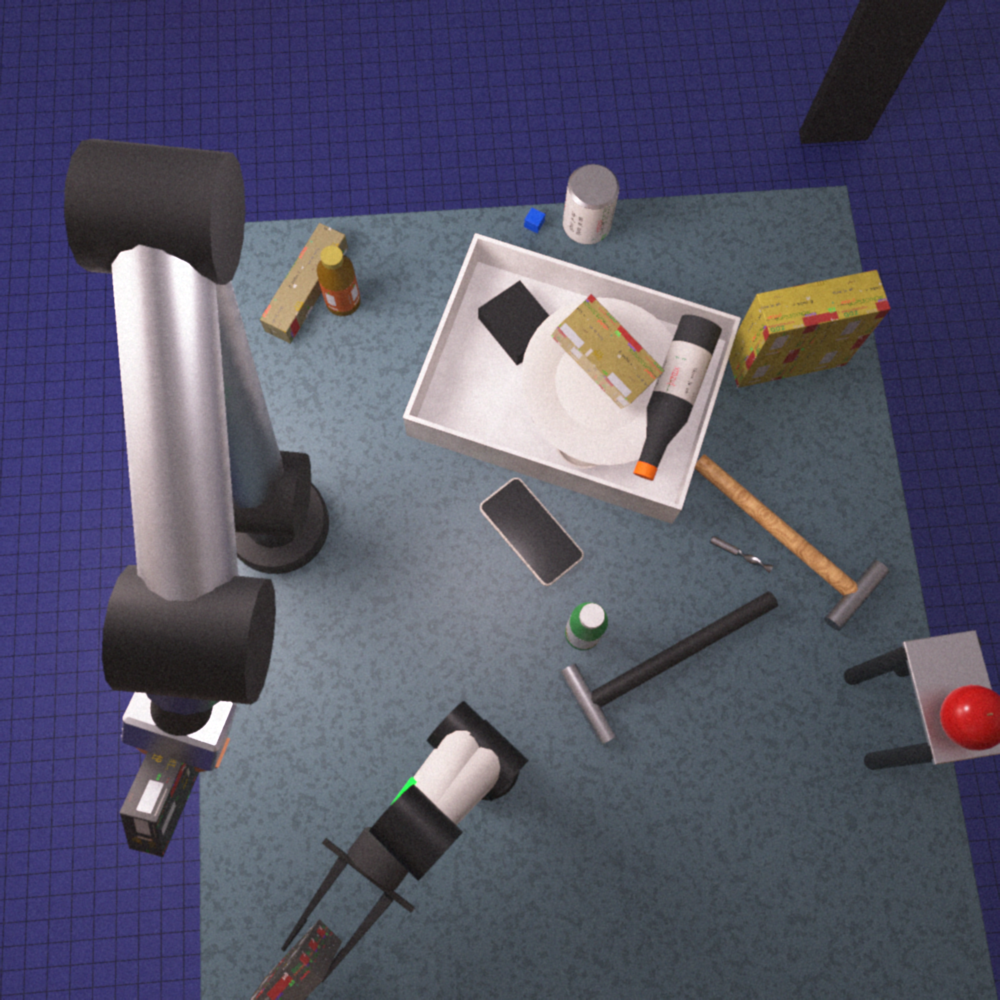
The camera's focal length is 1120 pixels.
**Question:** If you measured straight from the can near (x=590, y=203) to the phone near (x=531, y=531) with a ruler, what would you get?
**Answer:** 0.48 m

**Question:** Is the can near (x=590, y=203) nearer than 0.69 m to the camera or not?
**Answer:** no

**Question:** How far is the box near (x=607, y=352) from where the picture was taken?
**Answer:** 1.50 m

